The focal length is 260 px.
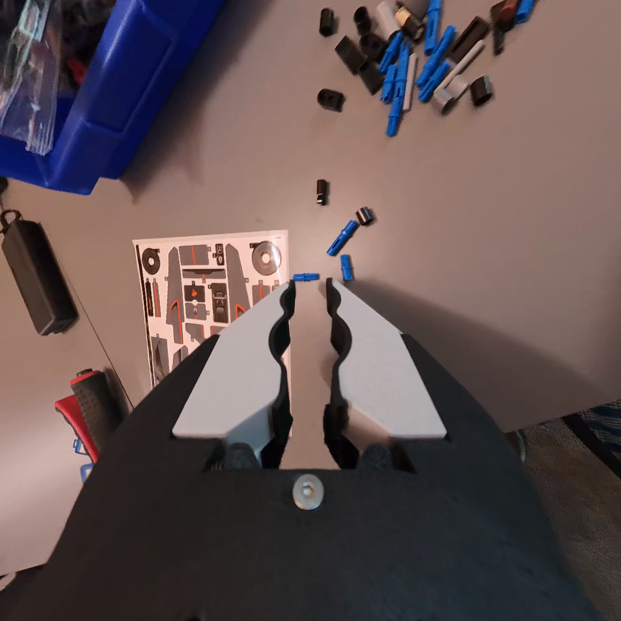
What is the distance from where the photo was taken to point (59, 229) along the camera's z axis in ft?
0.966

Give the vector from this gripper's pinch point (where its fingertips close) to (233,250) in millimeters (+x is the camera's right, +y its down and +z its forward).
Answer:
(-57, -29, 43)

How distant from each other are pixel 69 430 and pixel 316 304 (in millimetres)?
423

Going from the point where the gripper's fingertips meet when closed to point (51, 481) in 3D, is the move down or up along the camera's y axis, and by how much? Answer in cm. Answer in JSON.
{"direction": "down", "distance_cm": 28.8}

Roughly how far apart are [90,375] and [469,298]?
0.355 meters

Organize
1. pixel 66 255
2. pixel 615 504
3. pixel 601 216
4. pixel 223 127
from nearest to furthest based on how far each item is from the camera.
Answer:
pixel 601 216 → pixel 223 127 → pixel 66 255 → pixel 615 504

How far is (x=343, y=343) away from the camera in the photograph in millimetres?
99

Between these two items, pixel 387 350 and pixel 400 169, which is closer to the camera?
pixel 387 350

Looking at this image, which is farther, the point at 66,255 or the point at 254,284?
the point at 66,255

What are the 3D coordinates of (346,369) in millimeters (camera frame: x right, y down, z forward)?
(11, 18, 80)

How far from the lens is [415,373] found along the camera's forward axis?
0.079 meters

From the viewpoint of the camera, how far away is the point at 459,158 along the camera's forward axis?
0.128 m

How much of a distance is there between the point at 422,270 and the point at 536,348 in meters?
0.064

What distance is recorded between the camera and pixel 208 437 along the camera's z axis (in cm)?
6.2

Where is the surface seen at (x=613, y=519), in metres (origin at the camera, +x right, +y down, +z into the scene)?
(0.853, 0.589, 0.733)

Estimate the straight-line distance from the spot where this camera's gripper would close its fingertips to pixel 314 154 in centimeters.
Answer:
8.0

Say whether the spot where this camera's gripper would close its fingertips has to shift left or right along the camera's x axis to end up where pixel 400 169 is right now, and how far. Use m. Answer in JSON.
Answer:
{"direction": "right", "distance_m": 0.048}

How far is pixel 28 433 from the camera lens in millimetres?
428

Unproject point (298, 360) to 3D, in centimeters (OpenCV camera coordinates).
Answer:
(-0.8, 3.5, 18.4)

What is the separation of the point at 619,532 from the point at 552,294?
1.161 metres

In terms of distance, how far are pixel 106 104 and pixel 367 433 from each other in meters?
0.240

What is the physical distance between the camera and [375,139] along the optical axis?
0.143m

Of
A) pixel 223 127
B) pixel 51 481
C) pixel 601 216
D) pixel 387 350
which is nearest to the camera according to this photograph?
pixel 387 350

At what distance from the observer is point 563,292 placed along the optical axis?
11.8 centimetres

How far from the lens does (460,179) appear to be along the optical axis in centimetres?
12.9

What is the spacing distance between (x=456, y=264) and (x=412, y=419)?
0.326 feet
